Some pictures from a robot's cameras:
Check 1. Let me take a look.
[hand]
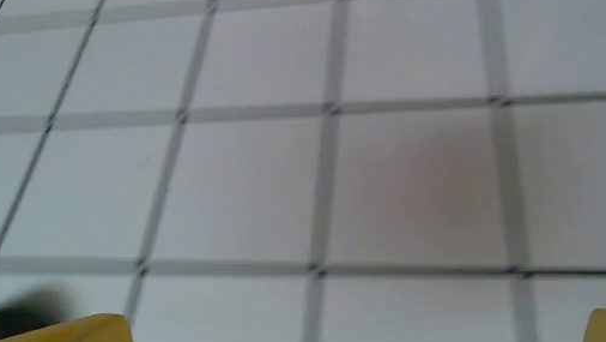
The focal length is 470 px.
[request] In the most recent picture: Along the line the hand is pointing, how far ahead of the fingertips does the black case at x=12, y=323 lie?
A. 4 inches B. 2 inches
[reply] A. 4 inches
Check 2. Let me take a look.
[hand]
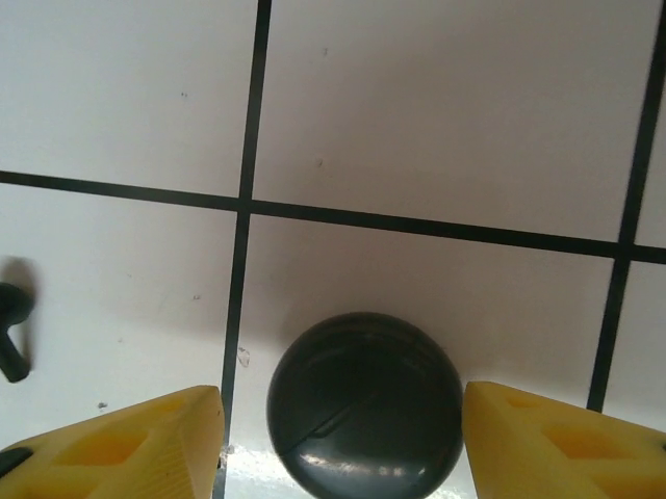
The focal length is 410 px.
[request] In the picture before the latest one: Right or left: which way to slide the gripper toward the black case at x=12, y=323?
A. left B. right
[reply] A. left
